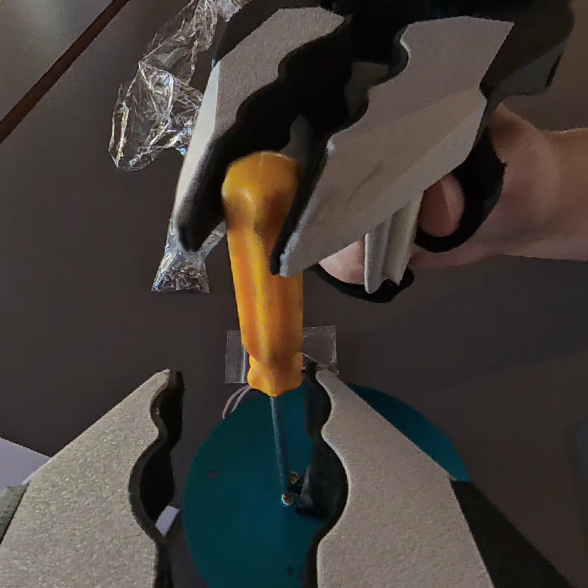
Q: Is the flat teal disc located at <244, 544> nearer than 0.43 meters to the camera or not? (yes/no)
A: Yes
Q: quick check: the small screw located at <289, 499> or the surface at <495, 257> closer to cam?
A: The small screw located at <289, 499> is nearer.
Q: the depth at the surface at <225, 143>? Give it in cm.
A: 12.6 centimeters, roughly.
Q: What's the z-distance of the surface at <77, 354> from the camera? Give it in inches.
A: It's roughly 12.5 inches from the lens.
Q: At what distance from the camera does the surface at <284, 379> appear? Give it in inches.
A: The surface at <284, 379> sits about 6.0 inches away.
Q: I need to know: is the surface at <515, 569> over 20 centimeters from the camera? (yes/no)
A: No
